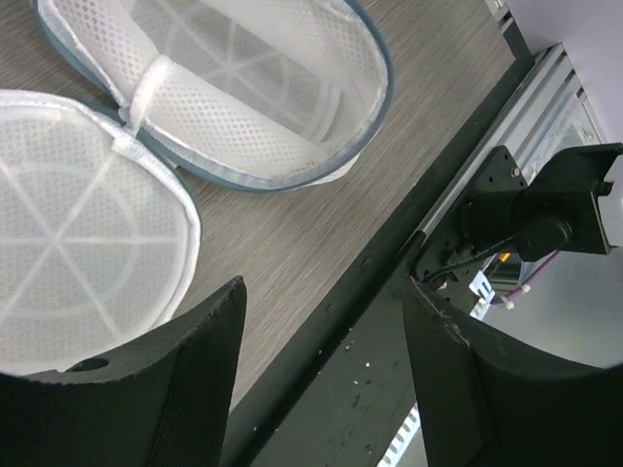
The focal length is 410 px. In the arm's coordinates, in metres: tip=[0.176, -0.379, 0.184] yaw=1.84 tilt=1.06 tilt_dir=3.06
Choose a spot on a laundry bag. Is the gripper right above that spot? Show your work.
Laundry bag: at (255, 82)
Going straight down, the gripper lands at: (204, 278)
Gap right in the image ~ 0.034 m
Gap up in the image ~ 0.149 m
Image right, in the arm's axes = (cos(yaw), sin(yaw)) = (cos(1.84), sin(1.84)) = (-0.266, 0.964)
Image up, in the arm's axes = (-sin(yaw), cos(yaw)) = (-0.964, -0.266)
Move = gap right * image right + gap up * image up = 0.034 * (-0.266, 0.964) + 0.149 * (-0.964, -0.266) = (-0.153, -0.007) m
Goal = tip + move = (0.176, -0.379) + (-0.153, -0.007) = (0.023, -0.386) m
Length of the move = sqrt((-0.153)**2 + (-0.007)**2) = 0.153 m
Lined up (within 0.02 m)? 0.153 >= 0.02, so no
